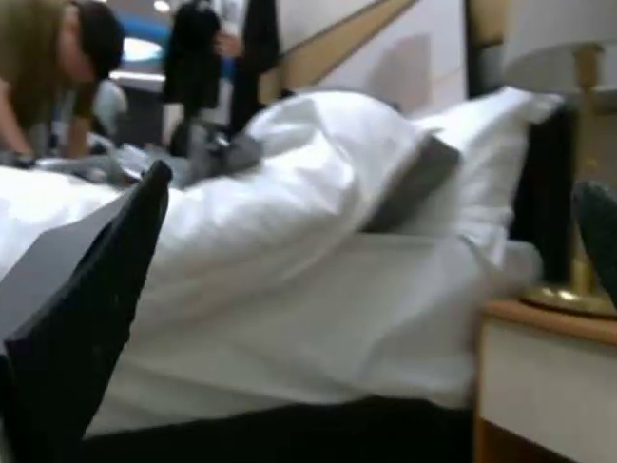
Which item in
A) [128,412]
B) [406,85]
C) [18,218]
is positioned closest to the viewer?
[18,218]

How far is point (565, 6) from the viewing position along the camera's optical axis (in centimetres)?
72.2

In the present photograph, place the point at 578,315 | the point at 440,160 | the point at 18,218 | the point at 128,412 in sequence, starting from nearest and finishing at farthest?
the point at 18,218 < the point at 128,412 < the point at 578,315 < the point at 440,160

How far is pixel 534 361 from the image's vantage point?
0.761 m

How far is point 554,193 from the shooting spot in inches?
40.08

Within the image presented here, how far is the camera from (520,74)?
910mm

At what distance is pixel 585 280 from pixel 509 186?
9.41 inches

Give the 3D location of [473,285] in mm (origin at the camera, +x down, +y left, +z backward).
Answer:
(77, -315, -868)

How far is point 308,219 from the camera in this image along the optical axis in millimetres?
671

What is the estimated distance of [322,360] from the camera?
69.8cm

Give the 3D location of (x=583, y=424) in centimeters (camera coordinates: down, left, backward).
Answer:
(22.2, -42.1, -69.2)

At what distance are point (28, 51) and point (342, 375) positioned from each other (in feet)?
5.206

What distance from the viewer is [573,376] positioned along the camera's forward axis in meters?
0.704

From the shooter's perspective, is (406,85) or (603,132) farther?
(406,85)

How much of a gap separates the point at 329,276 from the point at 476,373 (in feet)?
1.182

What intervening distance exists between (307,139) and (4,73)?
1.386m

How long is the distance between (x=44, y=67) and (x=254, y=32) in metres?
0.876

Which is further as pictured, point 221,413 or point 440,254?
point 440,254

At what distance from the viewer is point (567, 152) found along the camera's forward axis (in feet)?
3.286

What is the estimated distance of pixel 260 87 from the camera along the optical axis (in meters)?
2.260

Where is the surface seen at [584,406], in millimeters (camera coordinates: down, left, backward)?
(201, -423, -692)

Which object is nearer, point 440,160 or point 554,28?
point 554,28

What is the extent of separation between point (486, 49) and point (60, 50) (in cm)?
148.9
